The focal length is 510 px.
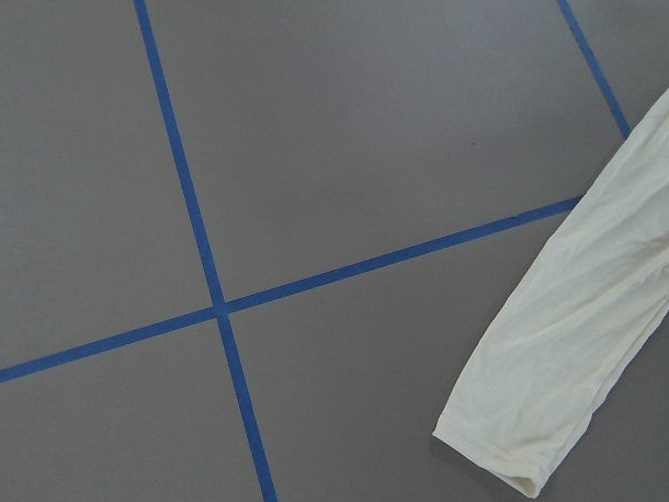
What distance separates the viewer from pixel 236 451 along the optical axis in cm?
39.2

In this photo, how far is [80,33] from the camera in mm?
476

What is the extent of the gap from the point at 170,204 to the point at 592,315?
371mm

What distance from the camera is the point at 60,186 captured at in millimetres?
438

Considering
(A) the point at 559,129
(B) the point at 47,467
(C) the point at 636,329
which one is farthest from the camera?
(A) the point at 559,129

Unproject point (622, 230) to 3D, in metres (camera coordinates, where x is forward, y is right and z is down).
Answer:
(0.449, 0.252, -0.018)

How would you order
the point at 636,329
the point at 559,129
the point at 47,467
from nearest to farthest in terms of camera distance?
1. the point at 47,467
2. the point at 636,329
3. the point at 559,129

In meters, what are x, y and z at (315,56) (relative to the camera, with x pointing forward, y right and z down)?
(0.482, -0.018, -0.184)

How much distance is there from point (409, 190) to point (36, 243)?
321 millimetres

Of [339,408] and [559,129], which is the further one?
[559,129]

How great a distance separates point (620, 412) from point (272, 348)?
28.7cm

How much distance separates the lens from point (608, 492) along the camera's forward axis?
0.40m

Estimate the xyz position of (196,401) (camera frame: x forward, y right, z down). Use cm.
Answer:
(40.0, -10.8, 11.9)

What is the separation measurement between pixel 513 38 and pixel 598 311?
10.63 inches

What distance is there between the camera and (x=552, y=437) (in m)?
0.40

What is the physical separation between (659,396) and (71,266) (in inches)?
19.56

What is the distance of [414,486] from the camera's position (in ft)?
1.29

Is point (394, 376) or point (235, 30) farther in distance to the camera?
point (235, 30)

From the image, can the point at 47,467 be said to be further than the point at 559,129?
No

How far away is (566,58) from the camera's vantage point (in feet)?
1.62

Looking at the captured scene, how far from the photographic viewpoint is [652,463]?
40.5 cm

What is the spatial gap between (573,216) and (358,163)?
0.19 metres

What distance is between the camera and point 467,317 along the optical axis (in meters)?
0.43
